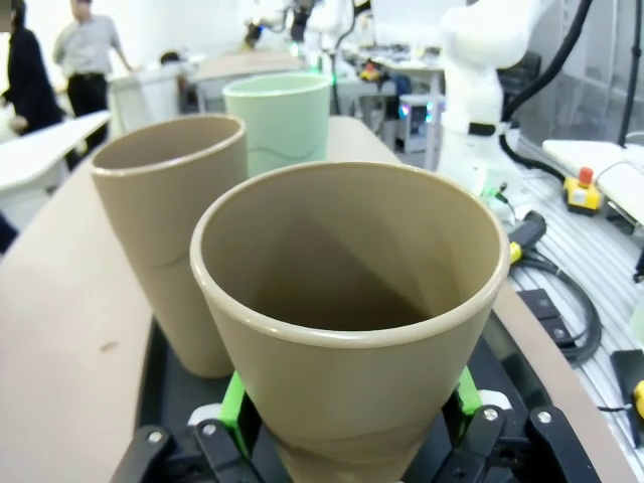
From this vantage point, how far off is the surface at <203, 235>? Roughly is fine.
9 cm, roughly.
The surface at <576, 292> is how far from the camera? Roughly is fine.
It's 48 cm away.
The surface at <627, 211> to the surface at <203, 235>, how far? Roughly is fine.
The distance is about 86 cm.
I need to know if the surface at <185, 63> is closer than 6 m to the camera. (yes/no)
yes
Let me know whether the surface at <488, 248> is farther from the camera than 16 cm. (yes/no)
no
